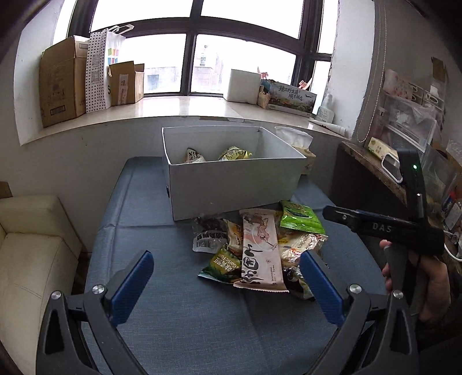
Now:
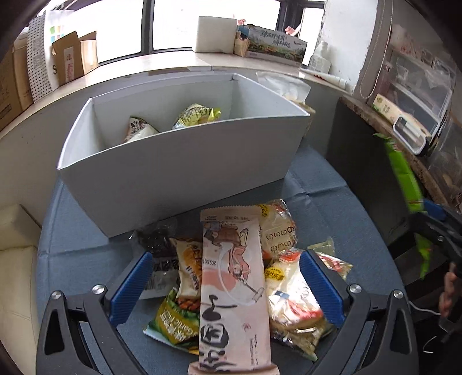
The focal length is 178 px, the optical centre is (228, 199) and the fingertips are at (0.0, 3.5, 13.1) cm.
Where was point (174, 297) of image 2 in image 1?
[226, 246]
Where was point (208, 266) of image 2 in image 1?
[247, 231]
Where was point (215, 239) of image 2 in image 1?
[250, 221]
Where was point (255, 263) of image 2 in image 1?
[272, 233]
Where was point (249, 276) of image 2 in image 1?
[268, 238]
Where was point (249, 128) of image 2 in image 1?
[269, 164]
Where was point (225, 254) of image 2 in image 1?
[256, 228]
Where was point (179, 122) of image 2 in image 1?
[224, 157]
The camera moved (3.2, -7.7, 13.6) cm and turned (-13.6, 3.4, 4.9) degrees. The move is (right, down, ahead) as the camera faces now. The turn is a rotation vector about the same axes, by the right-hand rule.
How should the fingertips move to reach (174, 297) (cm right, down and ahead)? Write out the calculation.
Same point in image 1: (226, 246)
Lens distortion: too large to triangulate
Depth ≈ 13.7 cm
Right of the camera ≈ -4.8 cm
Down from the camera ≈ 8.7 cm
Offset = (right, down, depth) - fingertips = (-4.8, 8.7, 13.7) - (0.0, 3.5, 13.1) = (-4.8, 5.2, 0.6) cm
Between the fingers? no
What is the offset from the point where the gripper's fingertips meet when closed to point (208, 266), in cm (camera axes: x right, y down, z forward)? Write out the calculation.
Same point in image 1: (247, 231)
Lens distortion: small
Without the rotation = (247, 231) rotated by (13.6, -3.4, -4.9) degrees = (237, 187)
Parallax in y = 187 - 266 = -79 px
Pixels from centre = 187 - 199 = -12 px
Depth = (focal length * move down - pixels from centre * move ahead) / parallax = (178 * (-7.7) - (-12) * 13.6) / (-79) = (-1370.6 - (-163.2)) / (-79) = -1207.4 / (-79) = 15.3 cm
Right of the camera ≈ -1.8 cm
Down from the camera ≈ 6.1 cm
Offset = (right, down, depth) - fingertips = (-1.8, 6.1, 15.3) - (0.0, 3.5, 13.1) = (-1.8, 2.6, 2.2) cm
Between the fingers? no
